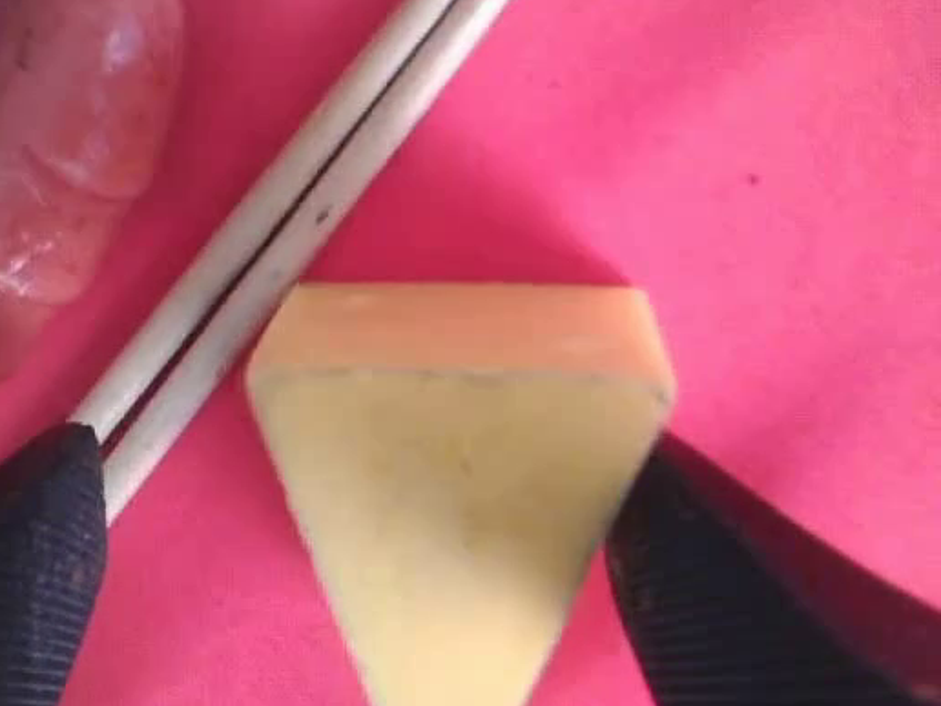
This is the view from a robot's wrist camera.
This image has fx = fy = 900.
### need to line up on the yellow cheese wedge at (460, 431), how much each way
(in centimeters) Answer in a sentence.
Depth aside, aligning with the yellow cheese wedge at (460, 431) needs a move of 1.3 cm right and 1.5 cm up.

